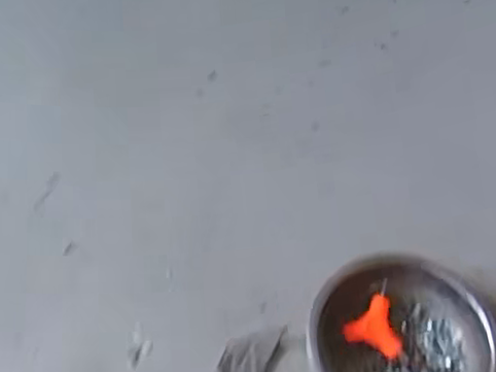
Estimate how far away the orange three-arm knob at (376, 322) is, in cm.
72.2
